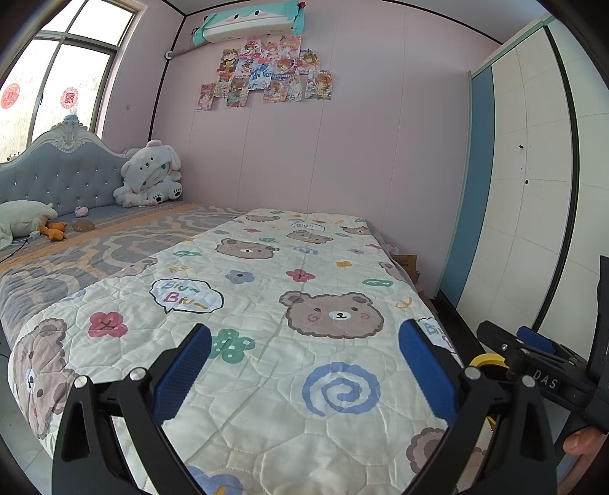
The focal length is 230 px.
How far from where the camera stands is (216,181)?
188.1 centimetres

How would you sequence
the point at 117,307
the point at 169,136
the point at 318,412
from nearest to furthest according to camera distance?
the point at 318,412, the point at 117,307, the point at 169,136

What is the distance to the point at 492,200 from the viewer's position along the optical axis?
1.10 meters

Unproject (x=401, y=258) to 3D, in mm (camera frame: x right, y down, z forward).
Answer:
(678, -4, 1534)

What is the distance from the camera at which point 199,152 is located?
182.3 centimetres

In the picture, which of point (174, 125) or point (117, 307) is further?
point (174, 125)

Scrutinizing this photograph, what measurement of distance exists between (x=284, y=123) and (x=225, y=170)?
64.3 centimetres

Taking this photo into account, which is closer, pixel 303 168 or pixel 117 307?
pixel 117 307

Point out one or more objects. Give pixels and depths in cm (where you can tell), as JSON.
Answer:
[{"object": "orange toy", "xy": [53, 230]}, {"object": "bear-print quilt", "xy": [266, 304], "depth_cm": 49.5}, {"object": "bed", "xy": [126, 243], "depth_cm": 77.4}]

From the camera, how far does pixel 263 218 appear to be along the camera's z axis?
151.1 cm

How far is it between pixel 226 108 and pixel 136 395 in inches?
86.51

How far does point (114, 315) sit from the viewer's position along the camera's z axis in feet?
1.06

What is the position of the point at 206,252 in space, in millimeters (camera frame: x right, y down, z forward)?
(-338, -22, 758)

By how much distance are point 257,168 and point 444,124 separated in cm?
158.5

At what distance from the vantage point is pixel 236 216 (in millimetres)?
1560

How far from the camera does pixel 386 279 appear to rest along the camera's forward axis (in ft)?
2.40

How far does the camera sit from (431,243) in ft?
5.59

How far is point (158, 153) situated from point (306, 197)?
1360 mm
